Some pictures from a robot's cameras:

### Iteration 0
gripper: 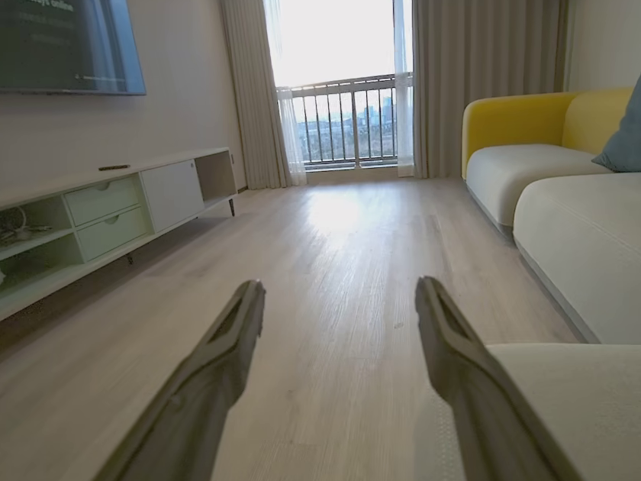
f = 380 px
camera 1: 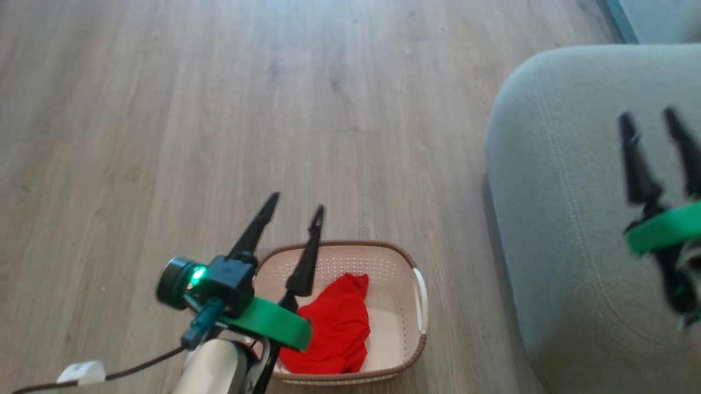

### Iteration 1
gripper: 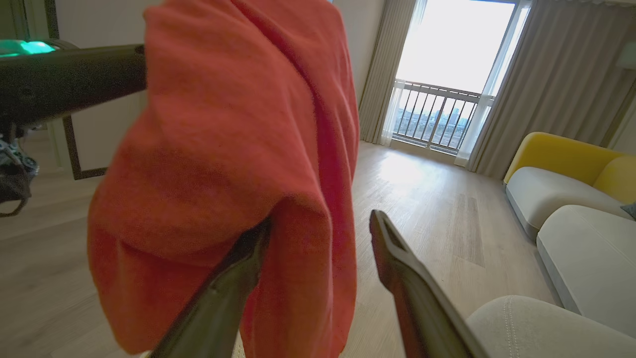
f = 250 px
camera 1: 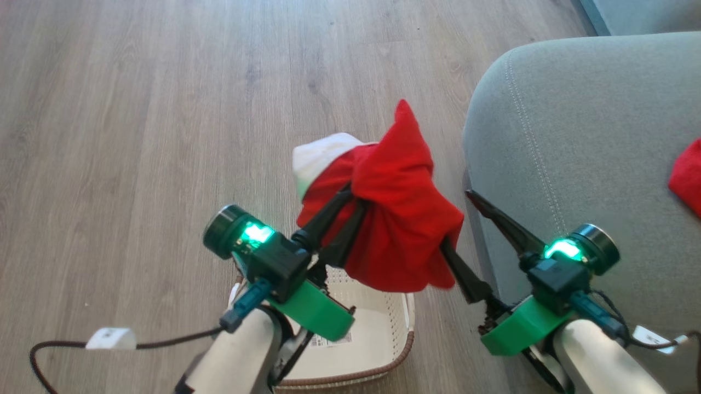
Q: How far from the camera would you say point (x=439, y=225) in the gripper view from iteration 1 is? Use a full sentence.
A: In camera coordinates, point (x=439, y=225) in the gripper view from iteration 1 has a depth of 1.44 m.
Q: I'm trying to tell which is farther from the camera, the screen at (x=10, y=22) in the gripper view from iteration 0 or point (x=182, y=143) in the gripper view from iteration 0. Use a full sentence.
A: For the screen at (x=10, y=22) in the gripper view from iteration 0 versus point (x=182, y=143) in the gripper view from iteration 0, the deeper object is point (x=182, y=143) in the gripper view from iteration 0.
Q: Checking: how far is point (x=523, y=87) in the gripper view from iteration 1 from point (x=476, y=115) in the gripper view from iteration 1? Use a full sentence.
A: The vector from point (x=523, y=87) in the gripper view from iteration 1 to point (x=476, y=115) in the gripper view from iteration 1 has a length of 0.54 m.
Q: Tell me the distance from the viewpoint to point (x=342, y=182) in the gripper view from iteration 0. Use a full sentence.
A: The distance between the lens and point (x=342, y=182) in the gripper view from iteration 0 is 3.53 m.
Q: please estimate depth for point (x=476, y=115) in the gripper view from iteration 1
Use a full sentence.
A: The distance between the lens and point (x=476, y=115) in the gripper view from iteration 1 is 3.06 m.
